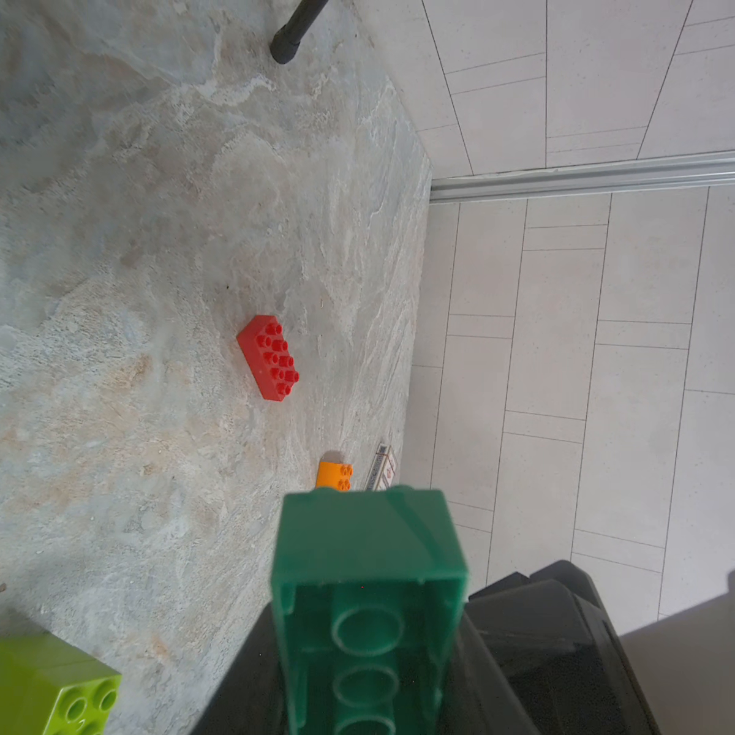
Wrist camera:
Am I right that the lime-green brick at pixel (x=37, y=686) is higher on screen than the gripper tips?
No.

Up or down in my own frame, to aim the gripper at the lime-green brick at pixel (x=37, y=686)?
To aim directly at the lime-green brick at pixel (x=37, y=686), the end effector must shift, in its own frame, down.

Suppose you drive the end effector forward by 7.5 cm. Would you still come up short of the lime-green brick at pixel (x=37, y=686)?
no

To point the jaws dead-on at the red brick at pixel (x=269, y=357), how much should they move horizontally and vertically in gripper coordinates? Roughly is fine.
In the tool frame, pointing the fingers straight at the red brick at pixel (x=269, y=357) calls for a shift of 0.08 m to the left and 0.04 m down.

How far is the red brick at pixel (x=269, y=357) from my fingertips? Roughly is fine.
The red brick at pixel (x=269, y=357) is 0.26 m away.

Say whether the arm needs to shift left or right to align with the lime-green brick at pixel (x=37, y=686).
Left!

